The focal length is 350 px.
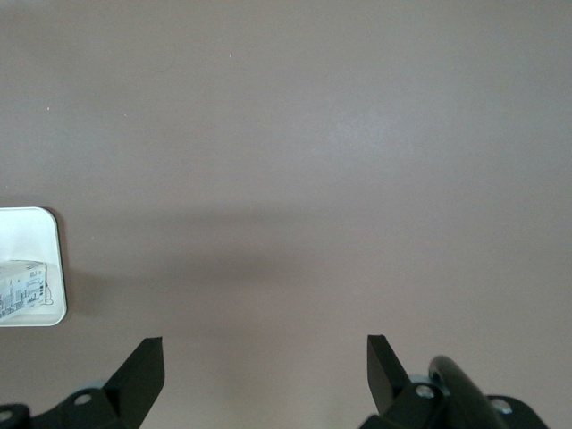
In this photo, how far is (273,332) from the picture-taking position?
616 mm

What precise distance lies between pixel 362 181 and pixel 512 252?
0.921 ft

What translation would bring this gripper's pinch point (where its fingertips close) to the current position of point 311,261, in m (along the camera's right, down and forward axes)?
(0.051, 0.018, 0.432)

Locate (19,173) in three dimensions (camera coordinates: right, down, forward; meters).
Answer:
(-0.471, -0.074, 0.599)

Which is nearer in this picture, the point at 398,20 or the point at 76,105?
the point at 398,20

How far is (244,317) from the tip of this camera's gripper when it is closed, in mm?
472

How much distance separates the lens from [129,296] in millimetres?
620

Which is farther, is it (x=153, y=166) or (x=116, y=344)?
(x=116, y=344)

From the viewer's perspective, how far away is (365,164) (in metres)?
0.569

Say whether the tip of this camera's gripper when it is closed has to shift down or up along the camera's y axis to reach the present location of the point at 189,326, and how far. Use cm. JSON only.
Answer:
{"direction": "down", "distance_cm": 14.0}

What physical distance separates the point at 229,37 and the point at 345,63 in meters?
0.191

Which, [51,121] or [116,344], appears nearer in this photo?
[51,121]

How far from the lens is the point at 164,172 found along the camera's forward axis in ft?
1.926

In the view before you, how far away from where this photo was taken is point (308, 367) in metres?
0.623

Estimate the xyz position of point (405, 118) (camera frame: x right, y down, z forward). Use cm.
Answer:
(18.9, -15.7, 55.6)

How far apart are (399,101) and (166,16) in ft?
1.312

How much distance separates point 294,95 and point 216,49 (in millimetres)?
145

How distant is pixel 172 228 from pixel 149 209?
0.050 m

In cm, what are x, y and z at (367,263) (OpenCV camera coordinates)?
(13.6, 8.1, 59.1)

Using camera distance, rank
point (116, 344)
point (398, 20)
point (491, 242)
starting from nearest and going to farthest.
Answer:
point (398, 20) < point (491, 242) < point (116, 344)

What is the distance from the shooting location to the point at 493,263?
22.88 inches

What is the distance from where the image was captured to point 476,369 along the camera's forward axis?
1.996 ft

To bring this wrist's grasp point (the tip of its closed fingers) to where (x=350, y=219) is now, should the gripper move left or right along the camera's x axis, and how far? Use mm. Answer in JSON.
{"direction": "right", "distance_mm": 116}

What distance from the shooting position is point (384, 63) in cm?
54.6

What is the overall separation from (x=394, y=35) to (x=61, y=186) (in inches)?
24.13

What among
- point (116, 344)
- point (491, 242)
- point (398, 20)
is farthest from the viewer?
point (116, 344)

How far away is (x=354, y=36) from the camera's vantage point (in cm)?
54.3
